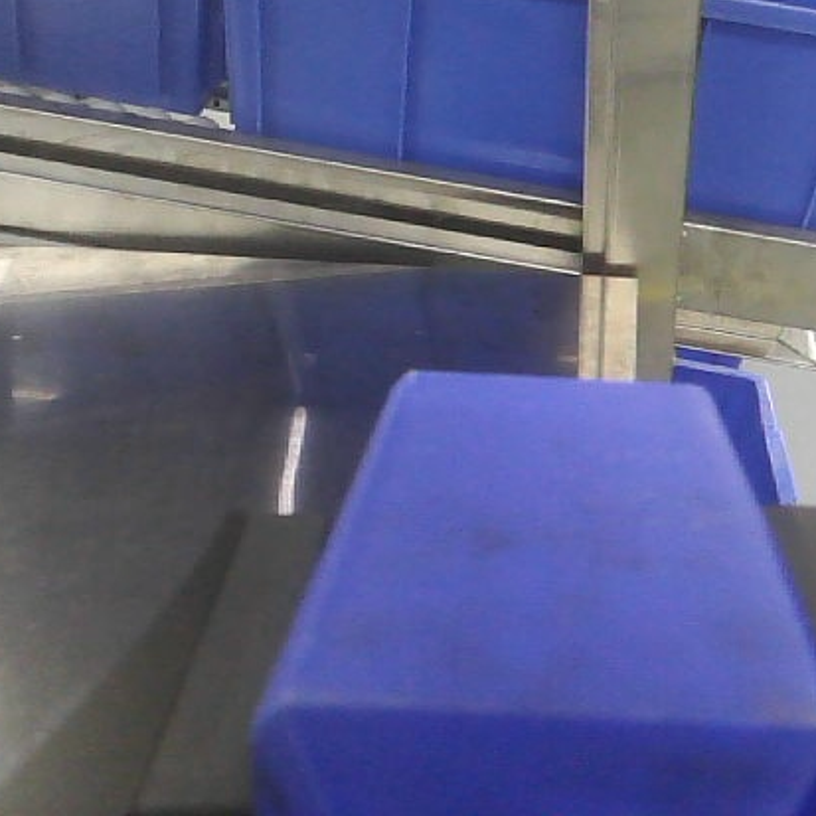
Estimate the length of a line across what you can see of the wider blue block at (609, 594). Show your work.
Real size: about 3.9 cm
Opposite edges: (307, 594), (793, 594)
Size in the image = 793 - 307 = 486 px
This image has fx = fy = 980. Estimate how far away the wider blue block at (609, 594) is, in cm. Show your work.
Distance = focal length * real size / size in the image = 980 * 3.9 / 486 = 7.9 cm
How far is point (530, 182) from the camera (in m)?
0.68
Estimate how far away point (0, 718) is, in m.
0.34
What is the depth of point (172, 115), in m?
0.73
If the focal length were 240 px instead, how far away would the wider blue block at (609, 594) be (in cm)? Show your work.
Distance = focal length * real size / size in the image = 240 * 3.9 / 486 = 1.9 cm
